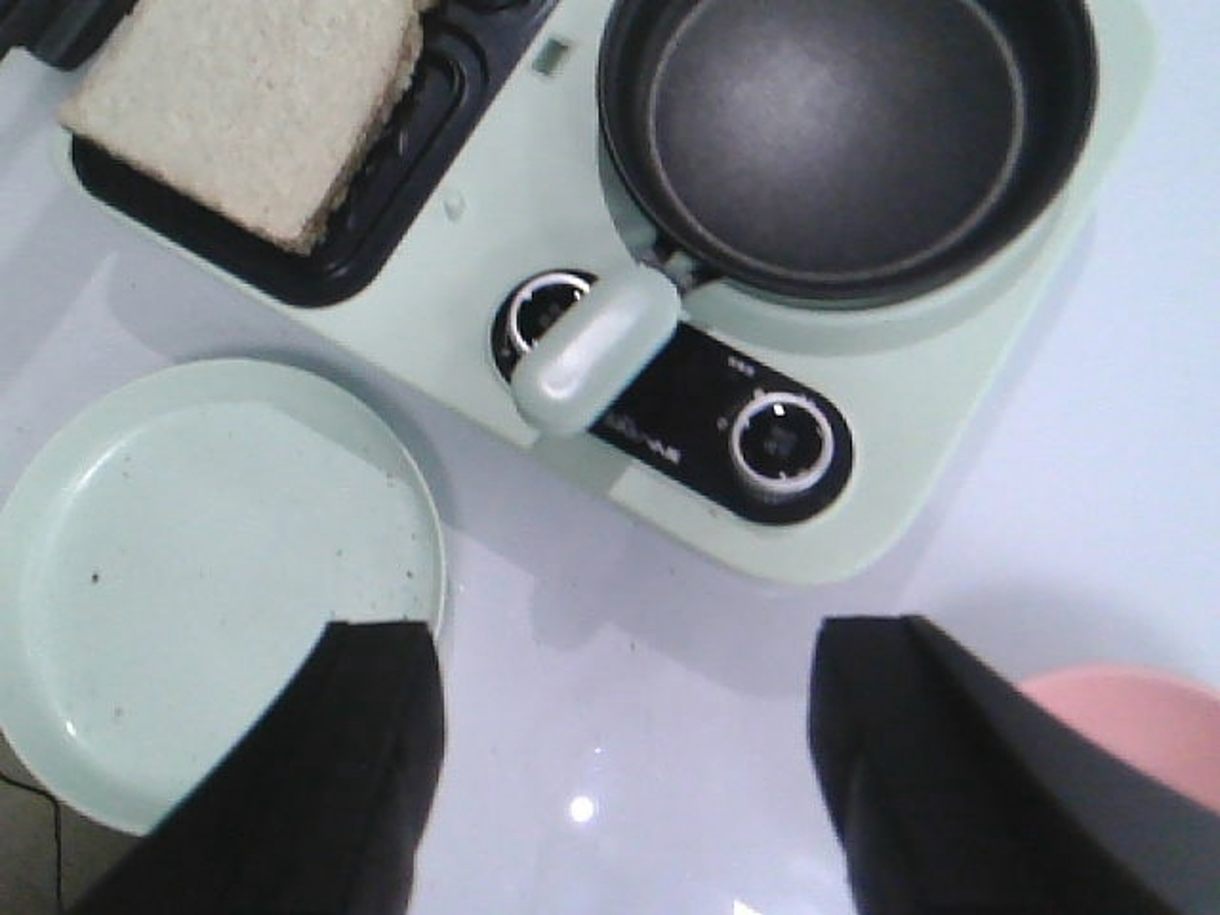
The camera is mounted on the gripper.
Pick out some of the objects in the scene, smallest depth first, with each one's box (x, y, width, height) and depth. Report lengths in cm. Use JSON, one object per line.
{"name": "pink bowl", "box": [1022, 665, 198, 149], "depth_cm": 31.3}
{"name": "black frying pan", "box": [513, 0, 585, 433], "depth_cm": 33.7}
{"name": "bread slice", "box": [59, 0, 362, 254], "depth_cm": 34.3}
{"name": "light green plate", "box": [0, 360, 444, 473], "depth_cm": 38.3}

